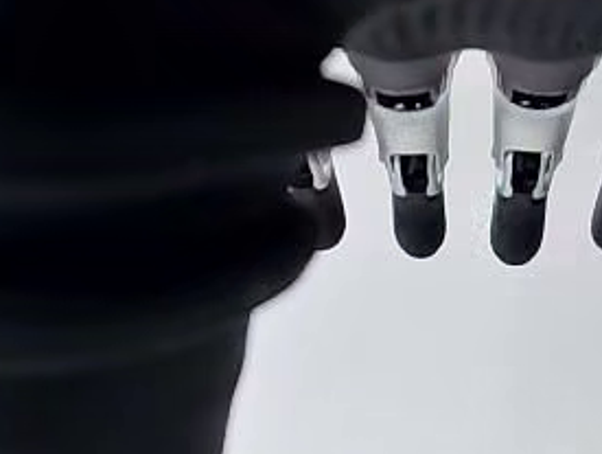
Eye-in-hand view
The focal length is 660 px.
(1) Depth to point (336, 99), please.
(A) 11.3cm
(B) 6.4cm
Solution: (B) 6.4cm
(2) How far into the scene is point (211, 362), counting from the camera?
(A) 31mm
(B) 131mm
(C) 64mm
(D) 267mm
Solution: (C) 64mm
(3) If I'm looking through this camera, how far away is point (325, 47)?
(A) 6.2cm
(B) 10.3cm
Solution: (A) 6.2cm
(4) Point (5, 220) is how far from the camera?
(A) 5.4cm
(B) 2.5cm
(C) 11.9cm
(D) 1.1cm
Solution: (A) 5.4cm
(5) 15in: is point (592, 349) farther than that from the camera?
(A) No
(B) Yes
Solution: (B) Yes
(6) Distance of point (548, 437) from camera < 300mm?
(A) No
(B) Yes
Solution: (A) No
